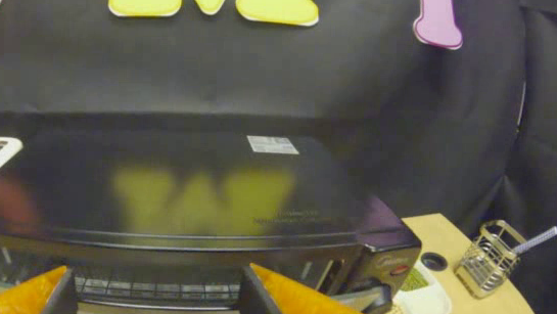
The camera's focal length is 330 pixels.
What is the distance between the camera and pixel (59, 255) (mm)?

about 147 mm

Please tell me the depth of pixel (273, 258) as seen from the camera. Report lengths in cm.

about 18.2 cm

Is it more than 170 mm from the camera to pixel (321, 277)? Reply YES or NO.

YES

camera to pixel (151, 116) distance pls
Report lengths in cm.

about 47.5 cm

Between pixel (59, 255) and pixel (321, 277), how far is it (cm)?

about 17.5 cm

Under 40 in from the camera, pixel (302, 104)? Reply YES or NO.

YES

